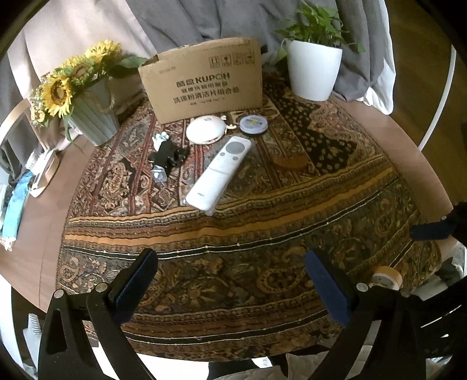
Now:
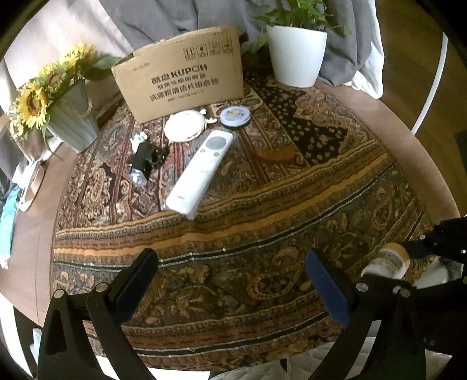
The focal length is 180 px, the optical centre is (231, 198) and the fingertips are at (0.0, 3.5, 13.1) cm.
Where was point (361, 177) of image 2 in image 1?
[367, 188]
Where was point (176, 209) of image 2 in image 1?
[195, 205]
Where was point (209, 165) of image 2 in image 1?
[229, 168]
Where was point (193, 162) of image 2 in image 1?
[213, 163]
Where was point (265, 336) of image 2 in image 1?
[270, 328]
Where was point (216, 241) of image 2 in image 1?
[231, 237]
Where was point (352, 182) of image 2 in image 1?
[358, 192]
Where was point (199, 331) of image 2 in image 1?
[208, 320]
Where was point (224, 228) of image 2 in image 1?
[239, 225]
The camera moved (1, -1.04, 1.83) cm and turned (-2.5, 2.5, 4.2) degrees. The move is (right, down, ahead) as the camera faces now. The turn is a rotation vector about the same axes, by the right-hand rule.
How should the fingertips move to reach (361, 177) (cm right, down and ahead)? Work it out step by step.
Match in image 1: (367, 188)
Lens distortion: too large to triangulate
Estimated depth ≈ 20.6 cm
Right of the camera ≈ 18.4 cm
Down from the camera ≈ -2.9 cm
Offset = (right, down, depth) - fingertips = (18.4, -2.9, 20.6) - (0.0, 3.5, 13.1) = (18.4, -6.4, 7.5) cm
Would the fingertips close on that exact spot? no
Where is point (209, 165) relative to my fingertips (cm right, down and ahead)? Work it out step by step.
Match in image 1: (229, 168)
Lens distortion: too large to triangulate
Estimated depth ≈ 22.9 cm
Right of the camera = (x - centre x) × depth / focal length = (209 - 231) × 22.9 / 180 = -2.8 cm
Down from the camera = (y - centre y) × depth / focal length = (165 - 198) × 22.9 / 180 = -4.2 cm
Offset = (right, down, depth) - fingertips = (-2.8, -4.2, 22.9) - (0.0, 3.5, 13.1) = (-2.8, -7.7, 9.8) cm
Would the fingertips close on that exact spot? no
